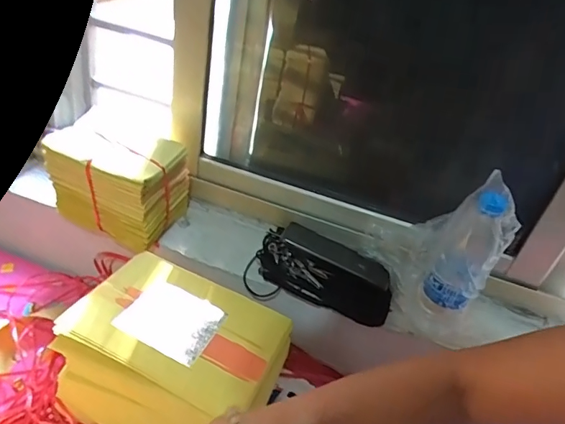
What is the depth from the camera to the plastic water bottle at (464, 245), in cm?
57.3
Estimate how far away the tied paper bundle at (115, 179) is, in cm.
69.0
